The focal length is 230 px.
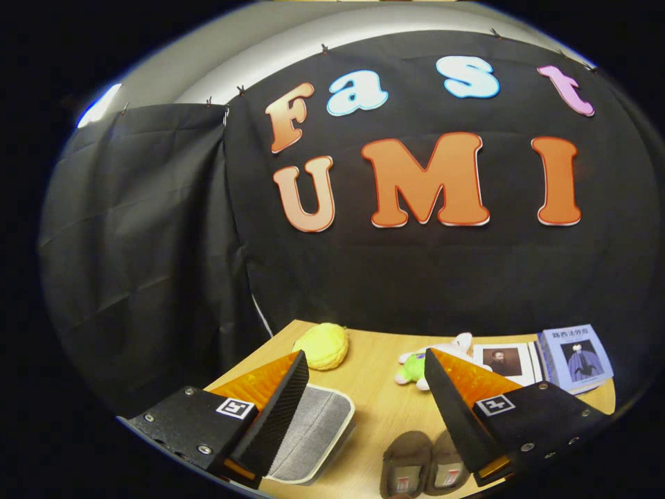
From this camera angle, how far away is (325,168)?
0.745 metres

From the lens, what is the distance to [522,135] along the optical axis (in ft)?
1.238

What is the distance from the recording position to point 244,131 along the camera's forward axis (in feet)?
3.007

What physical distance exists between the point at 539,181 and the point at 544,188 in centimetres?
2.4

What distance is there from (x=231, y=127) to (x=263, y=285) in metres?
0.977

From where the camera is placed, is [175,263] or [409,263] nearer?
[409,263]

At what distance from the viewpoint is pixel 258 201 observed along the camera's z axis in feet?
3.152

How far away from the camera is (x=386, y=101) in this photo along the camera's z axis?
562mm

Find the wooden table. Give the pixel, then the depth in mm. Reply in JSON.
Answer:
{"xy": [375, 395], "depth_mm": 425}

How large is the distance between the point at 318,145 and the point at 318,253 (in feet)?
1.502

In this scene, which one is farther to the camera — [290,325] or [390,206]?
[290,325]

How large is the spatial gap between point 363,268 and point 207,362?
866mm

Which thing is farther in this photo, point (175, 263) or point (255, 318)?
point (255, 318)

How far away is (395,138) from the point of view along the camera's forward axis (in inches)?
23.13

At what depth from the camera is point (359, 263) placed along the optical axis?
773mm

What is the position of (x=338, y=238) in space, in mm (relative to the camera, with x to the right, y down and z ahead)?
(20, -43, 795)

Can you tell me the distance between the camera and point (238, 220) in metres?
1.061

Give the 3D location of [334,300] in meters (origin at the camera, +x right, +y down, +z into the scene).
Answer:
(0.006, 0.232, 0.884)
